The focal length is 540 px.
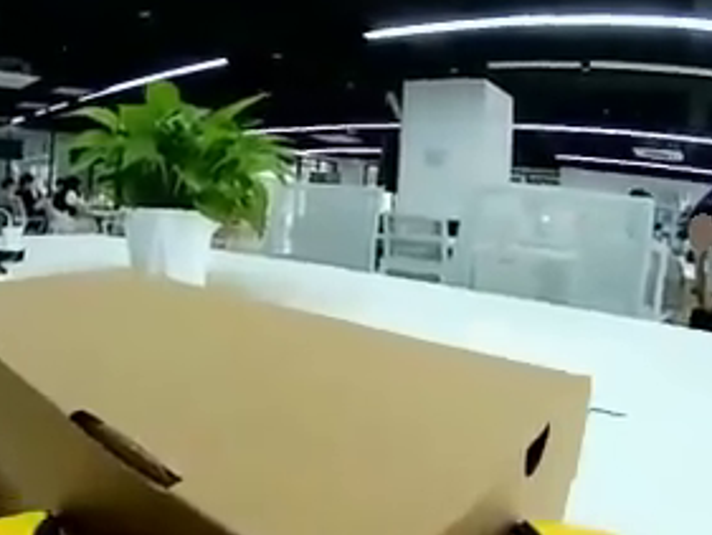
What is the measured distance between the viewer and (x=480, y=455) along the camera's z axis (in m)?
0.111

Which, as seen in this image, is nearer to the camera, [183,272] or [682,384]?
[682,384]

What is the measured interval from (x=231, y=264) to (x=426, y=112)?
14.874ft

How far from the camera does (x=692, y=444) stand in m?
0.342

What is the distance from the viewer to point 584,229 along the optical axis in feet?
3.536

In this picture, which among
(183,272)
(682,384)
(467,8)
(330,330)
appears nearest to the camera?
(330,330)

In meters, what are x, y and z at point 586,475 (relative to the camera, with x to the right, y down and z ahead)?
(0.150, 0.127, 0.298)

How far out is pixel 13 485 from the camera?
142mm

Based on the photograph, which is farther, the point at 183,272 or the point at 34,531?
the point at 183,272

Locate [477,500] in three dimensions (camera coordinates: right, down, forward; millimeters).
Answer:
(24, 44, 93)

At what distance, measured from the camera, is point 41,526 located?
90 millimetres

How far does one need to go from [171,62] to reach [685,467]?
18.588ft

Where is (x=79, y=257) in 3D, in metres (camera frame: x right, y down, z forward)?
(-0.586, -0.025, 1.033)

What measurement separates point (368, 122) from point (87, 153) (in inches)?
183.74

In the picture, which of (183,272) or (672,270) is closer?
(183,272)

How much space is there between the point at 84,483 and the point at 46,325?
0.321ft

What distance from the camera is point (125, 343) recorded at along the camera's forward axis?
0.170 m

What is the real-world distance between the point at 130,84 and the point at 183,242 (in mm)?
5161

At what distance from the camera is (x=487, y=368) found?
173mm

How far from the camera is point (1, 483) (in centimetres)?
15.3

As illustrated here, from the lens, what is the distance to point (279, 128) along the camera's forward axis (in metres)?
5.314

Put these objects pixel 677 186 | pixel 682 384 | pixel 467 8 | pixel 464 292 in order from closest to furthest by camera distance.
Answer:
pixel 682 384
pixel 464 292
pixel 467 8
pixel 677 186

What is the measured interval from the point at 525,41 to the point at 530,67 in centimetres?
46.1
